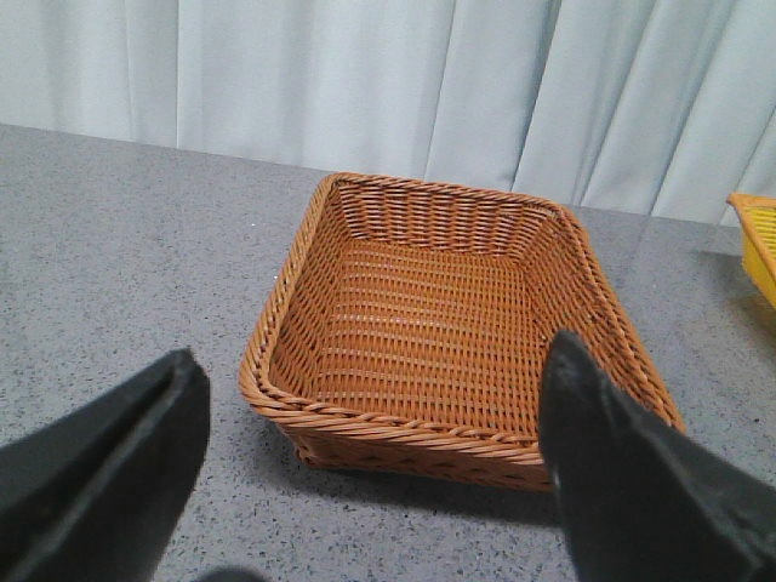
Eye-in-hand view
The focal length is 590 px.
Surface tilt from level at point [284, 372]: 68 deg
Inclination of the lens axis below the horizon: 32 deg
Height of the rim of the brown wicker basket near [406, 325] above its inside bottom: 5.7 centimetres
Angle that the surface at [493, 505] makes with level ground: 0 deg
